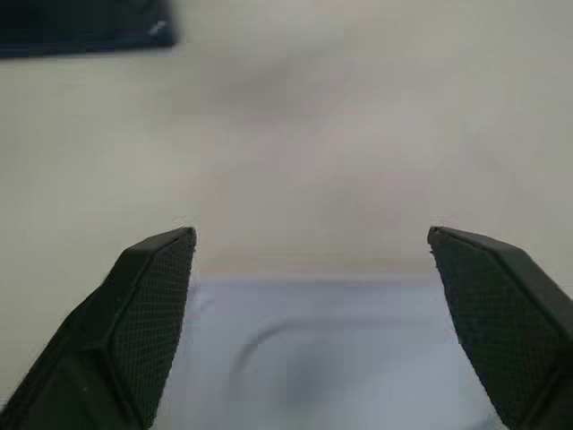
Query: Estimate the camera's range to the spot at (128,334). Use centimeters. Round it. Reply in plain English.
Result: The z-distance from the camera to the spot at (128,334) is 6 cm.
Query: does the tray at (313,357) exceed 40 cm in distance from the camera
True or false?
Result: False
Query: Tell me: the spot at (173,231) or the spot at (516,290), which is nearer the camera? Reply in plain English.
Result: Depth-wise, of the spot at (173,231) and the spot at (516,290), the nearer is the spot at (516,290).
Query: Please tell me the depth of the spot at (521,355) as seen from the camera. Use centimeters. Round it. Reply in plain English.
Result: Seen from the camera, the spot at (521,355) lies at a depth of 6 cm.
Query: Give me the depth of the spot at (281,356). Use centimeters. Round it. Reply in plain English.
Result: The range from the camera to the spot at (281,356) is 16 cm.
Query: Give an estimate of the distance between the spot at (508,270) and the tray at (313,357). Use centimeters. Round it. Reply in plain English.
Result: The estimated distance from the tray at (313,357) to the spot at (508,270) is 11 cm.
Query: How far does the camera sit from the spot at (549,289), in centimeters? Round it. Reply in plain English.
Result: The depth at the spot at (549,289) is 6 cm.
